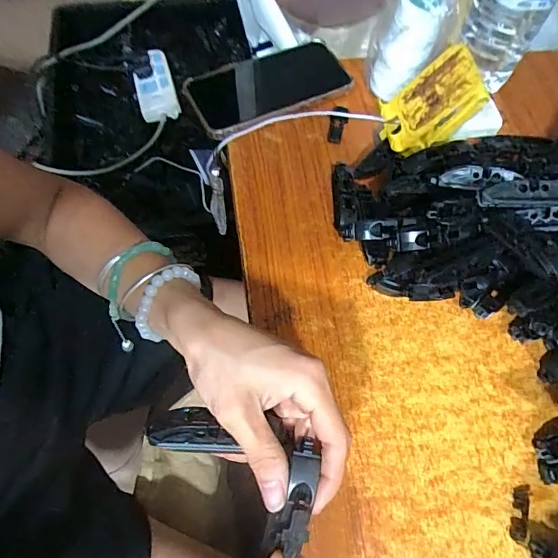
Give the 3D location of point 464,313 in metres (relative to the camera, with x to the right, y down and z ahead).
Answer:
(0.159, 0.029, 0.384)

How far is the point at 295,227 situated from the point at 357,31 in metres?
0.507

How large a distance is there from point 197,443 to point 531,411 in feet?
0.868

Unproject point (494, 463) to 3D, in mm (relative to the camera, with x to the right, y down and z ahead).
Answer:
(160, 137, 333)

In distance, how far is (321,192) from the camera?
0.434m

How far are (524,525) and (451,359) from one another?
123 mm

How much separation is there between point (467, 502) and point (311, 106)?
0.381 meters

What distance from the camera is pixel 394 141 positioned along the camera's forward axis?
42.7cm

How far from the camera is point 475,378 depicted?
360 millimetres

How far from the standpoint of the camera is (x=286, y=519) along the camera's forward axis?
23.1cm

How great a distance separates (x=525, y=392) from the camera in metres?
0.359

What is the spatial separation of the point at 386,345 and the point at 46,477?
325 millimetres

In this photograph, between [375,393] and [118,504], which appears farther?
[118,504]

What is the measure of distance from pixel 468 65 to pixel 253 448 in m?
0.366

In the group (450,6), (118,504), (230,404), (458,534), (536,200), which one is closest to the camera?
(230,404)

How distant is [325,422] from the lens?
234 mm

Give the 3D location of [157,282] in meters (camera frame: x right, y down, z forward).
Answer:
(-0.077, 0.002, 0.284)

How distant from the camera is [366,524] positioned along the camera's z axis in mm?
310

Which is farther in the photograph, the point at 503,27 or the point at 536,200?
the point at 503,27

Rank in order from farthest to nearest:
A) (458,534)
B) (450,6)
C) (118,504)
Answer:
(118,504) → (450,6) → (458,534)

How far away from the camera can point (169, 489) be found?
55.9 centimetres

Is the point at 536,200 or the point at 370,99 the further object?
the point at 370,99

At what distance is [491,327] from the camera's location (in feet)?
1.249
